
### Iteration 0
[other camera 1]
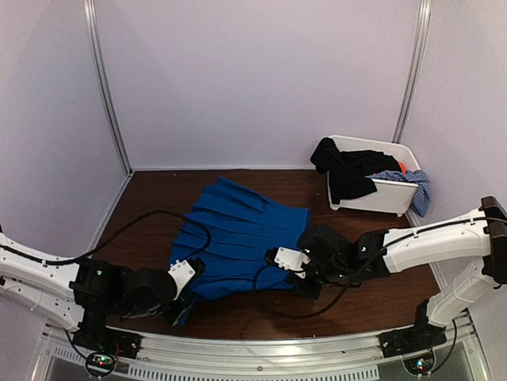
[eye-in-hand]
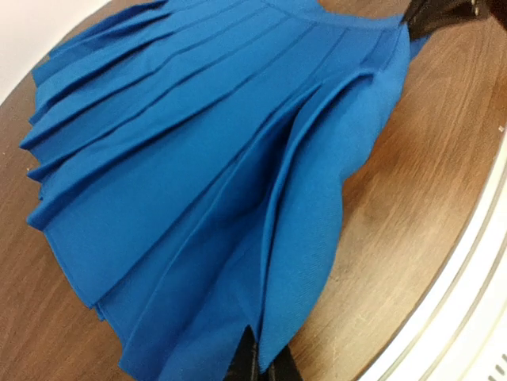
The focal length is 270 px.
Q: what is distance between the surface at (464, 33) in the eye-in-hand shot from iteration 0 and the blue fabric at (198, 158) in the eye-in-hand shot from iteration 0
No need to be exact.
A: about 405 millimeters

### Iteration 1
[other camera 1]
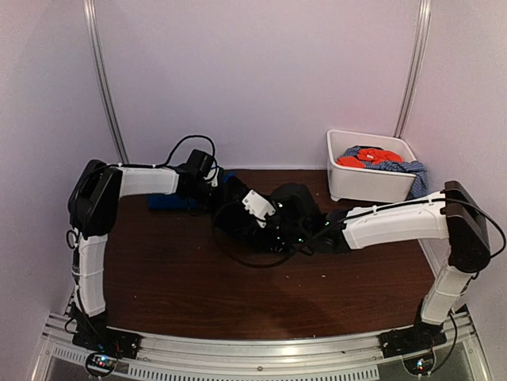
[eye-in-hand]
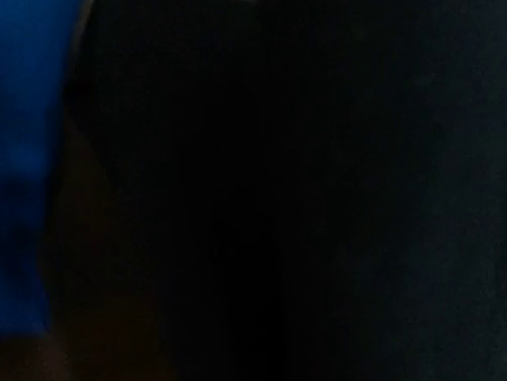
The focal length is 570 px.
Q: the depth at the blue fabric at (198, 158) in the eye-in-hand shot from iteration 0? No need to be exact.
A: about 222 millimeters
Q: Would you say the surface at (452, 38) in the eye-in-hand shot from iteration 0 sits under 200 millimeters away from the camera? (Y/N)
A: N
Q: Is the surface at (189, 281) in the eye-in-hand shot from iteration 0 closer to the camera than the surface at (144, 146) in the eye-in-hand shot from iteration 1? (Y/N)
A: N
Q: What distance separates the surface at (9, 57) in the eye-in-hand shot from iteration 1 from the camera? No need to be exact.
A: about 116 millimeters
